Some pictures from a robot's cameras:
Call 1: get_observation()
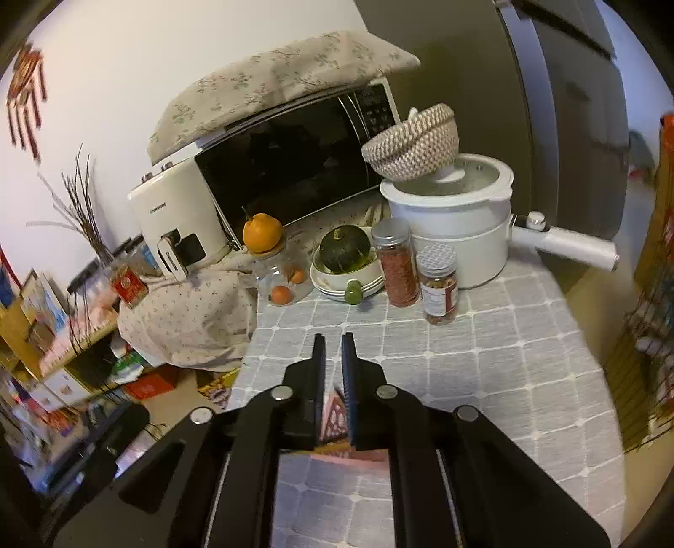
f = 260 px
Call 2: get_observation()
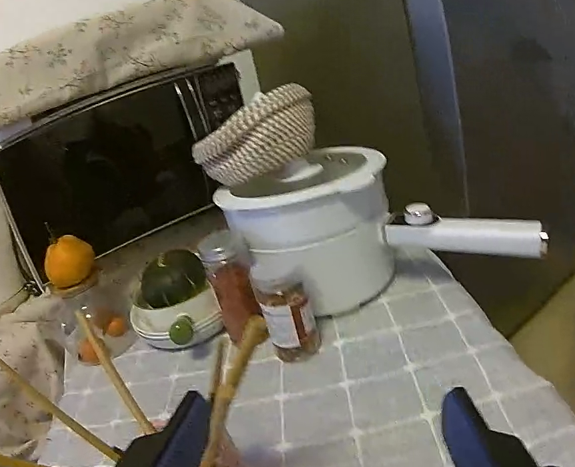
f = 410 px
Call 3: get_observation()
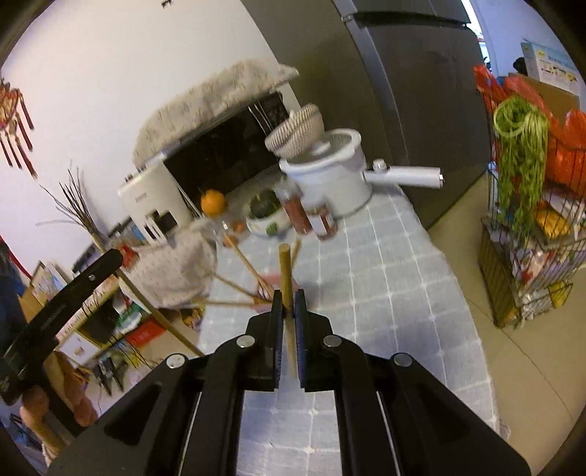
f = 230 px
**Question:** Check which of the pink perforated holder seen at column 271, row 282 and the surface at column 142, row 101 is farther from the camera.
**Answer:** the surface at column 142, row 101

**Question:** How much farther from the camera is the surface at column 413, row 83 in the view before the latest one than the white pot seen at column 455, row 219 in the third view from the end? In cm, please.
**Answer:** 27.2 cm

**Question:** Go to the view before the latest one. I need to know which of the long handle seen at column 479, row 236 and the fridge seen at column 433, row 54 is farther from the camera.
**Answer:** the fridge

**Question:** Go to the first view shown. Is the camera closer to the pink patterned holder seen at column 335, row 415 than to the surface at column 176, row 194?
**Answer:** yep

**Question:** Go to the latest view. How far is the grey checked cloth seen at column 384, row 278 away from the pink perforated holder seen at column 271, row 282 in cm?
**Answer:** 22.9 cm

